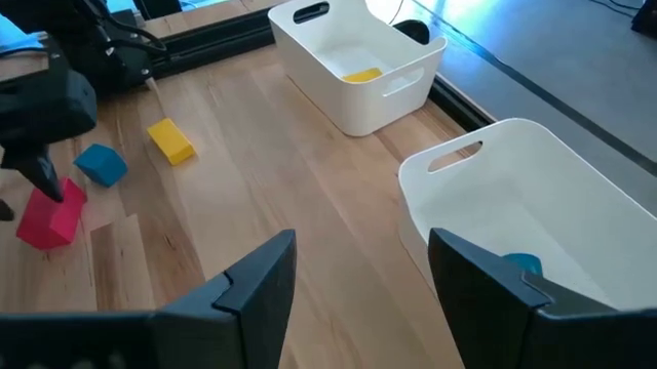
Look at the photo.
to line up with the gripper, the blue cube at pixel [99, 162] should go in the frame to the right.
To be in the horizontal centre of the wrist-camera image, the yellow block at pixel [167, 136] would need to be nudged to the right.
